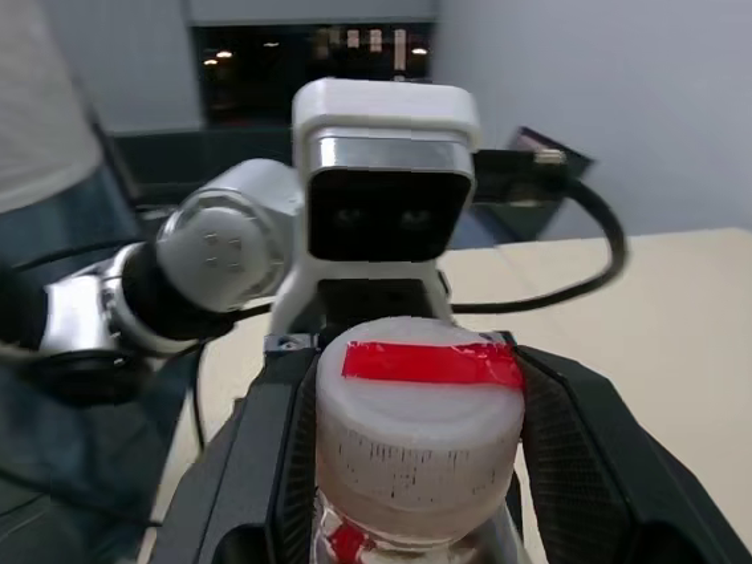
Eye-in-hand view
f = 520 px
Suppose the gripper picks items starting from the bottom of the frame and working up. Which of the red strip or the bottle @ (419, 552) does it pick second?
The red strip
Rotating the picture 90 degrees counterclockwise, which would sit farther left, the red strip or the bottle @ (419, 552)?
The red strip
